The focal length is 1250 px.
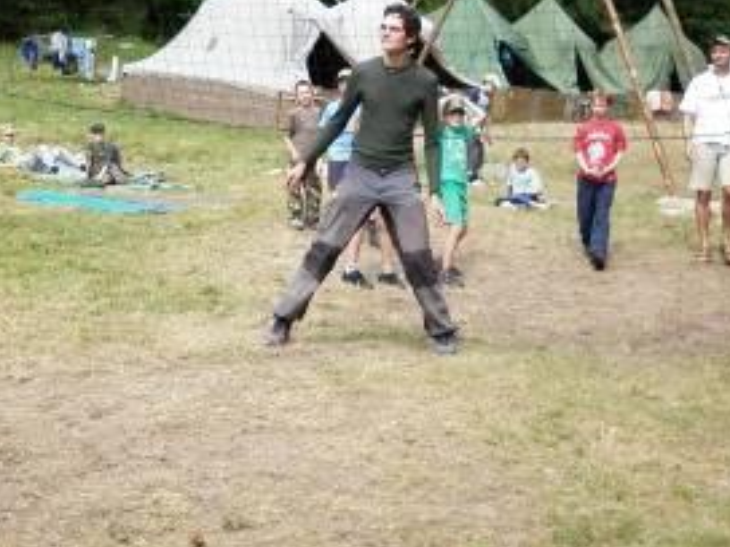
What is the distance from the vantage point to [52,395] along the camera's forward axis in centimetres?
559

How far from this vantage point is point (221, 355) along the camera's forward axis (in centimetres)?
640

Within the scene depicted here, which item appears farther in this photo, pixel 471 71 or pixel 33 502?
pixel 471 71

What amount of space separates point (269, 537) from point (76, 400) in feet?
5.60

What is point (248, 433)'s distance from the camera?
5.18m

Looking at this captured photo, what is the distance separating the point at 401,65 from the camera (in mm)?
6431

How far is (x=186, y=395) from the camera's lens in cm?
566

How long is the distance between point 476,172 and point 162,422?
8.69 meters

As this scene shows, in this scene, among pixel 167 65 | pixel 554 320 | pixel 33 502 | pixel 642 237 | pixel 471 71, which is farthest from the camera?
pixel 471 71

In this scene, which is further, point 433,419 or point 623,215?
point 623,215

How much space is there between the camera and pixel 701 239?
10261 millimetres

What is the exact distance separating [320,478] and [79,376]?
1716 mm

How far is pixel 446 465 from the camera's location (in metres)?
4.94

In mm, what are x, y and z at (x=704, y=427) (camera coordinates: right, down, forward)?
(1473, 669, 5679)

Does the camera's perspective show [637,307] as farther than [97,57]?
No

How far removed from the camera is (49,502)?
4315 millimetres

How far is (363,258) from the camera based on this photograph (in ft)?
31.2

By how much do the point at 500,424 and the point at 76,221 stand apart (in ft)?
18.8

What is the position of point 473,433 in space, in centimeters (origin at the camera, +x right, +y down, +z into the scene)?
(45, 66, 534)

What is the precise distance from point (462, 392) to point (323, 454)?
1.13 m

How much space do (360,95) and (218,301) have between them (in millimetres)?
1838

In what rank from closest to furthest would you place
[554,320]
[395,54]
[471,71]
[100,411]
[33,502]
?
[33,502]
[100,411]
[395,54]
[554,320]
[471,71]

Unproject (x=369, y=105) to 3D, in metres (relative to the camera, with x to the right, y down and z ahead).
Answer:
(0.02, -0.86, 6.40)
